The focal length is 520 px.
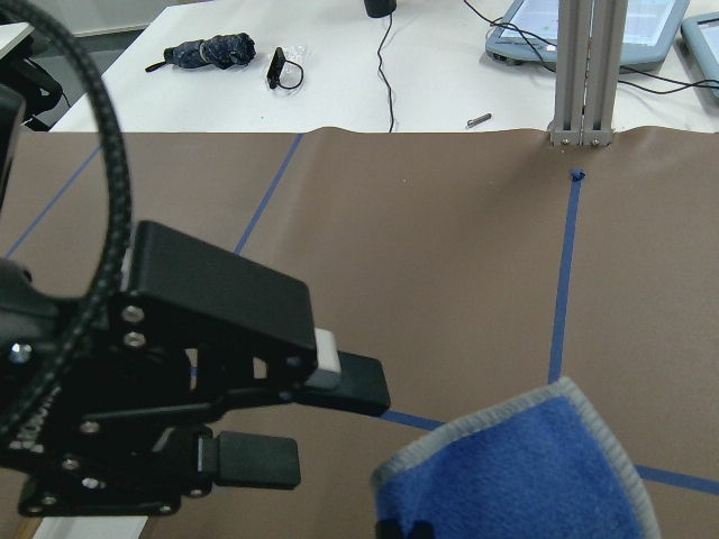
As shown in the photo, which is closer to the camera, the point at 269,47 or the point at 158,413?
the point at 158,413

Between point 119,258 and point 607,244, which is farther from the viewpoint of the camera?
point 607,244

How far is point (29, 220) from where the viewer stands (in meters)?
0.85

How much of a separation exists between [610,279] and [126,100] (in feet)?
3.78

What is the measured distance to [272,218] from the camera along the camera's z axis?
2.293ft

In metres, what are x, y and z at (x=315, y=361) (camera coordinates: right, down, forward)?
(-0.015, 0.030, 0.168)

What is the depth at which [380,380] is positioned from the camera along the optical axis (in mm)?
211

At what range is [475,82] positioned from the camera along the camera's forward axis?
93.3cm

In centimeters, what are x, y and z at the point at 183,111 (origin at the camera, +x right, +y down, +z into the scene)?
(-38.7, -34.1, 113.5)

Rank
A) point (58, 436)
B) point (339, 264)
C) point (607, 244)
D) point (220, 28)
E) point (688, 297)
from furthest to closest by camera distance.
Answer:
point (220, 28) → point (339, 264) → point (607, 244) → point (688, 297) → point (58, 436)

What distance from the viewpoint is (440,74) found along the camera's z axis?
3.200 ft

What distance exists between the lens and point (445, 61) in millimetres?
999

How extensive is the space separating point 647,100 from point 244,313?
2.732ft

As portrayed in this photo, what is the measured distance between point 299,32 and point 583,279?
3.187 ft

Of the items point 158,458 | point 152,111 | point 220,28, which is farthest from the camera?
point 220,28

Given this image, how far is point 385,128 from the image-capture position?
3.009 ft

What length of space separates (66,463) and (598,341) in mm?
443

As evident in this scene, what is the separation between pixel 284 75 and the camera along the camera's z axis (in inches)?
43.94

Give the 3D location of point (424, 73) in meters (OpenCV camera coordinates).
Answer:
(0.121, -0.371, 0.992)

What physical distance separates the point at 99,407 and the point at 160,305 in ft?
0.15

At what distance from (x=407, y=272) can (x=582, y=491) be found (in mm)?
407

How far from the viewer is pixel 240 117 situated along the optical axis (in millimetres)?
1060

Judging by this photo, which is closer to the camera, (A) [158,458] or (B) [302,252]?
(A) [158,458]
